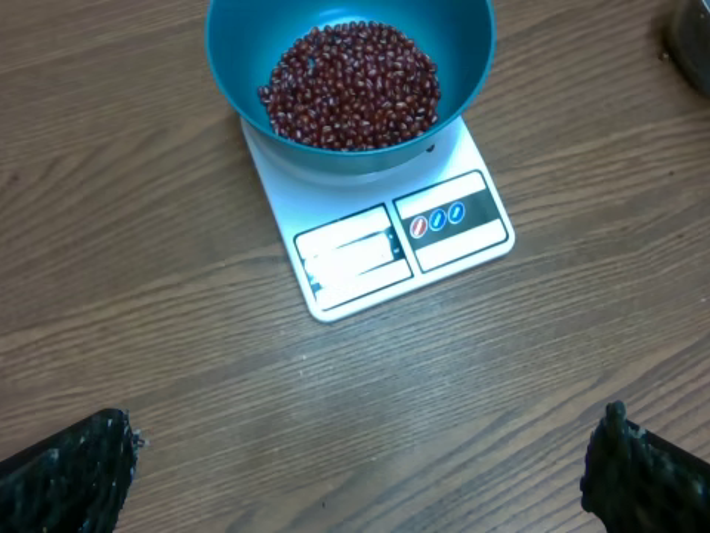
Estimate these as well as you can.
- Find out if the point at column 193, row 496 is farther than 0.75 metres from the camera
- No
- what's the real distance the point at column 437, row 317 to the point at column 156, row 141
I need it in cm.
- 25.0 centimetres
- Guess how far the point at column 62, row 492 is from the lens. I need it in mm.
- 75 millimetres
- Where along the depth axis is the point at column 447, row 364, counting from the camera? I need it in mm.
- 324 millimetres
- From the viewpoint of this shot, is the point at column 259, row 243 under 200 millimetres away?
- No
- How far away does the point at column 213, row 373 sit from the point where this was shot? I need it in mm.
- 324 millimetres
